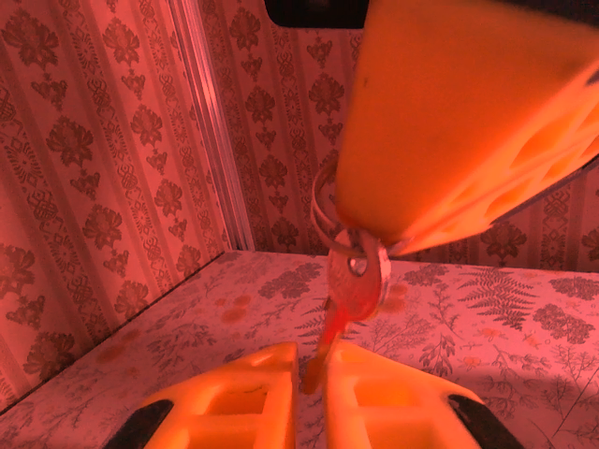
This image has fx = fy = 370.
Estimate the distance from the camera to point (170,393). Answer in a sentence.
Point (170,393) sits about 6.7 cm away.
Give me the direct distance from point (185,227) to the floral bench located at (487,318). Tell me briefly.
Looks like 55.2 cm.
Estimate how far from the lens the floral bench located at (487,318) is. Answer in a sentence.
It's about 46.0 cm away.
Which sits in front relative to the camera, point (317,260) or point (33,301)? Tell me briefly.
Point (33,301), I think.
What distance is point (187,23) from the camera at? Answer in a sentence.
It's about 68.2 cm away.
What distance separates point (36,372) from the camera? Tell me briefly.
49.2 cm.
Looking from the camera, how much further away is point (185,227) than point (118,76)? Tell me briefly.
13.8 cm, approximately.
